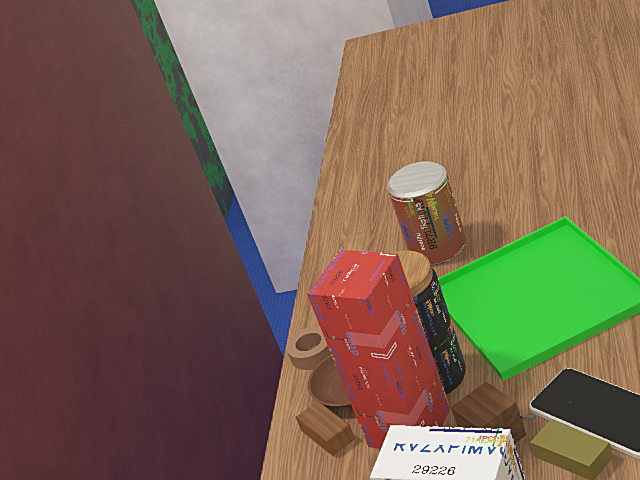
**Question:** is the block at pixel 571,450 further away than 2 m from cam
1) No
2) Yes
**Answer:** 1)

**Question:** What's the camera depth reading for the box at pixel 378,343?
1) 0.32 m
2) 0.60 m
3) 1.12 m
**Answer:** 3)

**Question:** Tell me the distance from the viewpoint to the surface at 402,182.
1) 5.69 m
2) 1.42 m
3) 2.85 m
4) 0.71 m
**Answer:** 2)

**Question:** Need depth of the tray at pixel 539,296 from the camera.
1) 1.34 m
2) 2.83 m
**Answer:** 1)

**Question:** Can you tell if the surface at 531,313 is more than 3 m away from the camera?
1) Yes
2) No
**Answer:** 2)

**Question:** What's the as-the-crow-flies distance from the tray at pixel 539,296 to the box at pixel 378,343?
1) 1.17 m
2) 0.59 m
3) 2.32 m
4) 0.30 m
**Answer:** 4)

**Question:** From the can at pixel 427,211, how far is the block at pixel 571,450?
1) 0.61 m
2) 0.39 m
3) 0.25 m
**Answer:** 2)

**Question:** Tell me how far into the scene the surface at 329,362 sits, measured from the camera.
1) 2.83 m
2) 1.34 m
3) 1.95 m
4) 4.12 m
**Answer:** 2)

